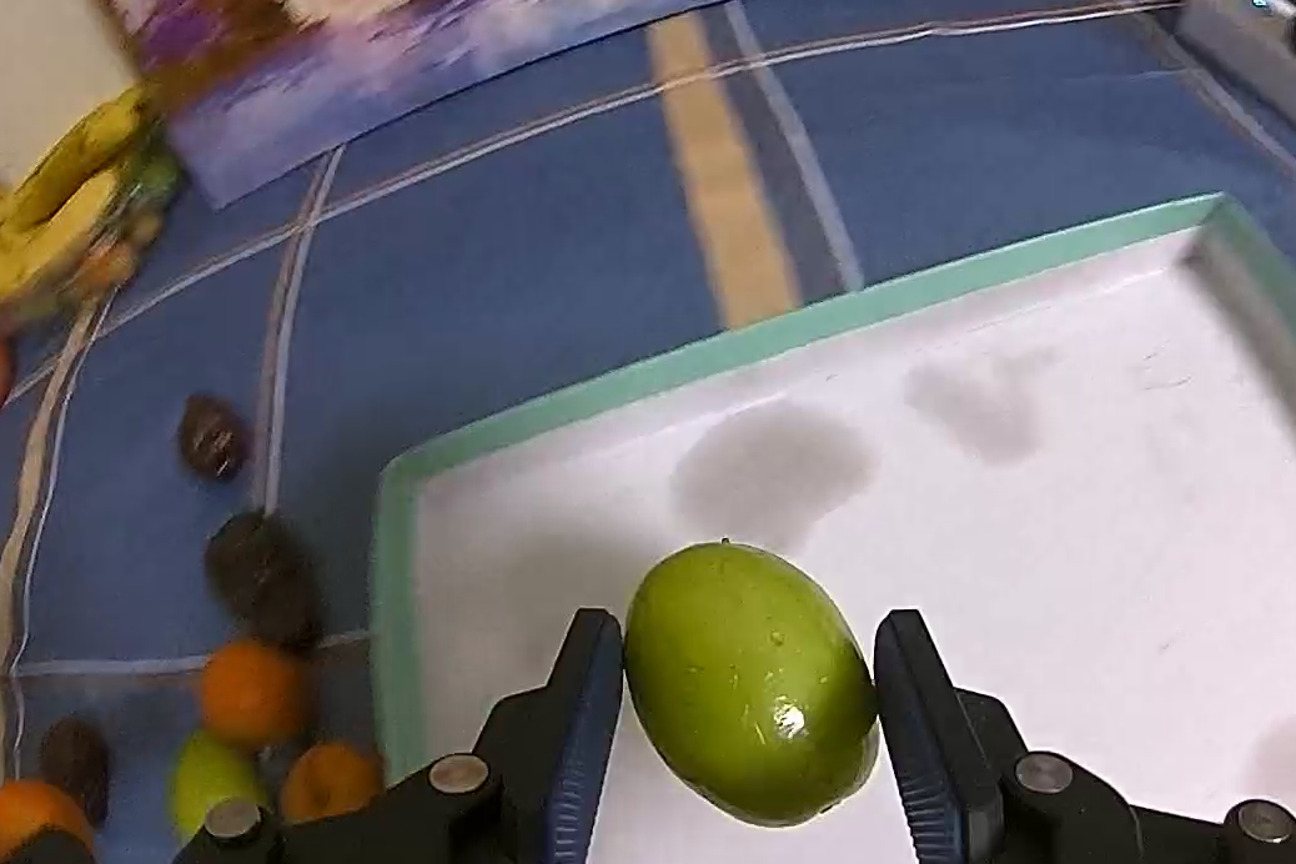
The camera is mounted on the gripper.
### Ignoring the half of the frame that the part of the tray at pixel column 1183, row 476 is in, which half remains to look at, left or right?
Left.

### For someone being photographed and looking back at this camera, is the tray at pixel column 1183, row 476 on their right or left?
Left.

